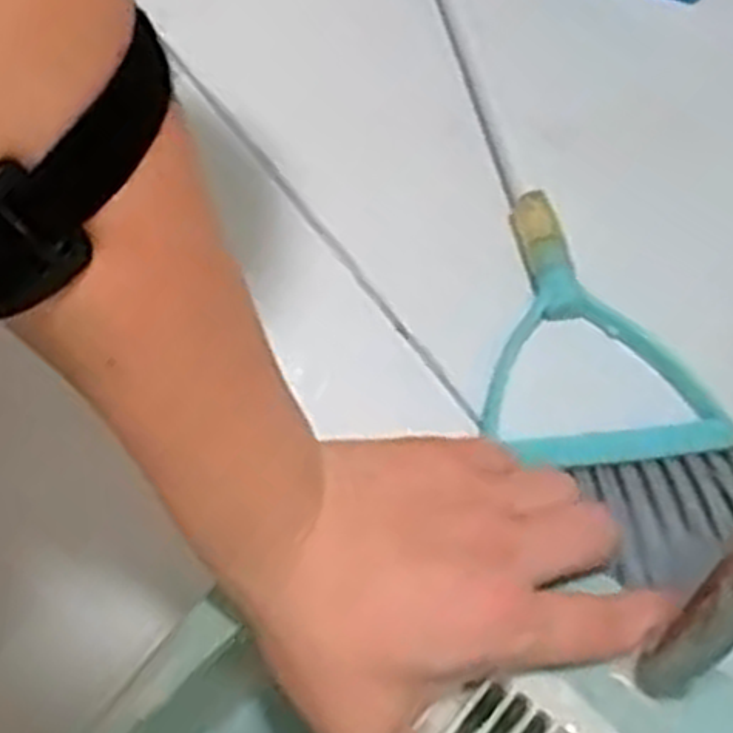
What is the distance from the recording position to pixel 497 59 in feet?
3.120

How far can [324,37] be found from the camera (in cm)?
77.5

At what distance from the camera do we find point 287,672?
0.364 metres

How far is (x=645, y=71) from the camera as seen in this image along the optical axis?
92.5 centimetres

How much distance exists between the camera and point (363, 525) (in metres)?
0.366

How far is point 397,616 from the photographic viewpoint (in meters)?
0.363

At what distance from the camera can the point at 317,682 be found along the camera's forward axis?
1.190 ft

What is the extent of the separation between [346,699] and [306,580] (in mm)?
39

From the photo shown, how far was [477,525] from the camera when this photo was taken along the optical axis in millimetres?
388

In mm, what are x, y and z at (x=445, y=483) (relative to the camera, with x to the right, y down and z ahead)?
(25, 38, 400)

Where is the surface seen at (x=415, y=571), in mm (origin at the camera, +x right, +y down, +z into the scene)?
(14, 61, 366)

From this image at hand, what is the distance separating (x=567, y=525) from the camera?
403mm

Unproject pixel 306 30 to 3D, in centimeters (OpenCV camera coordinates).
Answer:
(-4.1, -23.1, 78.4)
